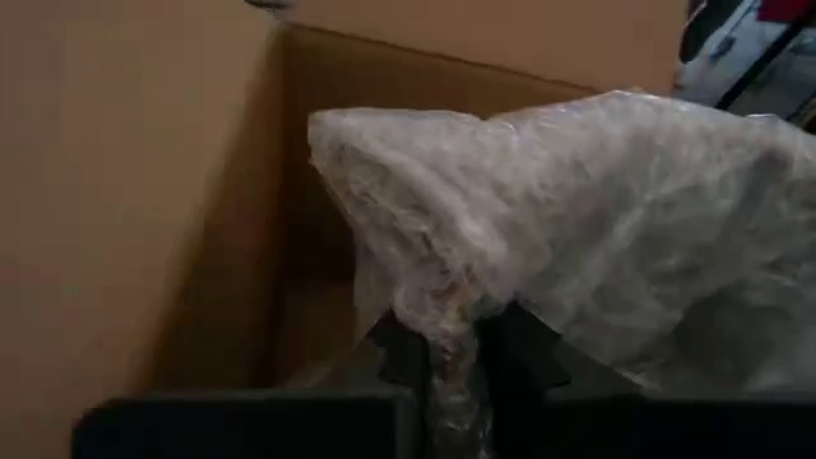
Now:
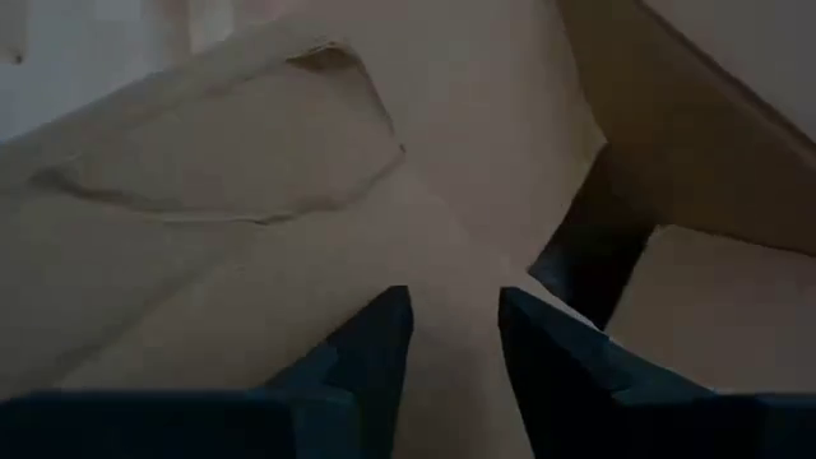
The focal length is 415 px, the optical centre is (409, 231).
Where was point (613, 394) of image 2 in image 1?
on the gripper
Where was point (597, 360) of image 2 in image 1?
on the gripper
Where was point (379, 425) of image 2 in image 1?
on the gripper
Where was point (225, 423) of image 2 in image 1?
on the gripper
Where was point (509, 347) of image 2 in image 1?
on the gripper
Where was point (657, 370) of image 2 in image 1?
on the gripper
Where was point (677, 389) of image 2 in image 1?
on the gripper
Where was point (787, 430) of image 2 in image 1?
on the gripper
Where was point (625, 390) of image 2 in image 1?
on the gripper
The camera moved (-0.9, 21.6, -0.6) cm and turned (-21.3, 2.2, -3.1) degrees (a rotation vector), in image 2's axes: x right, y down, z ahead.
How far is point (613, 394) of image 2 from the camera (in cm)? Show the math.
In image 1: it moves with the camera, so can't triangulate
Depth ≈ 5.7 cm
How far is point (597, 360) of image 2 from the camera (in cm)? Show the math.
In image 1: it moves with the camera, so can't triangulate
Depth ≈ 6.6 cm
